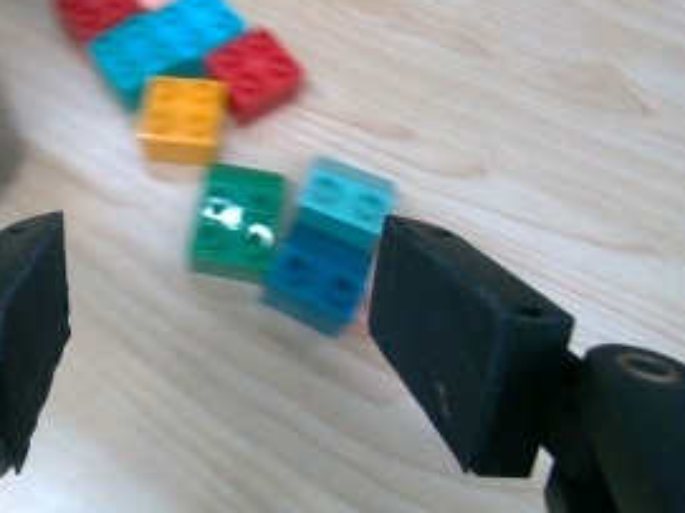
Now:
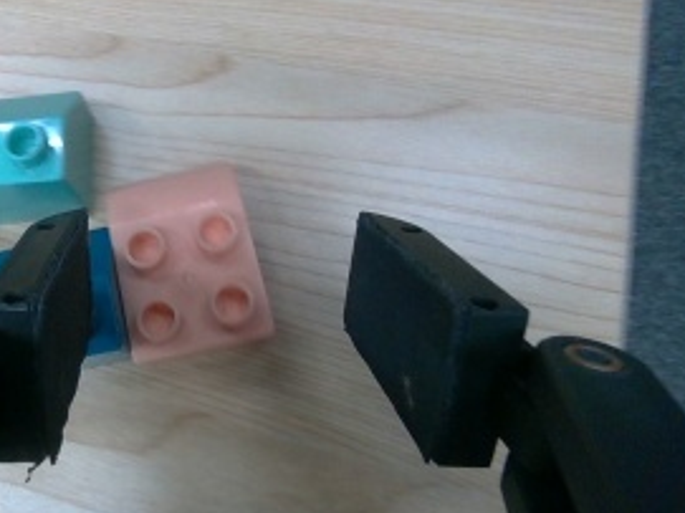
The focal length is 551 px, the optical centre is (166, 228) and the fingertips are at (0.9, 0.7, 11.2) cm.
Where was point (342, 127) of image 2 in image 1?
[558, 239]
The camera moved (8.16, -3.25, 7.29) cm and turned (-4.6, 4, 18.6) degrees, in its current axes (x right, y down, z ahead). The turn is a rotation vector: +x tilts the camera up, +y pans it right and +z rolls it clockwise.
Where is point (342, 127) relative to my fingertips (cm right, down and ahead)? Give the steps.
In image 1: (558, 239)
Lens distortion: small
With the camera's turn undone = (558, 239) rotated by (4.6, -4, -18.6) degrees = (484, 81)
Disparity in x = 484 − 342 = 142 px
Pixels from centre = 484 − 166 = 318 px
Depth = (focal length × move right − pixels from centre × move ahead) ÷ disparity = (551 × 8.16 − 318 × 7.29) ÷ 142 = (4496.16 − 2318.22) ÷ 142 = 2177.94 ÷ 142 = 15.3 cm
Right of the camera = (x − centre x) × depth ÷ focal length = (342 − 166) × 15.3 ÷ 551 = 4.9 cm
Down from the camera = (y − centre y) × depth ÷ focal length = (127 − 228) × 15.3 ÷ 551 = -2.8 cm
From the fingertips = (right, down, depth) − fingertips = (4.9, -2.8, 15.3) − (0.9, 0.7, 11.2) = (4.0, -3.5, 4.1) cm
Would closing now pinch that exact spot? no
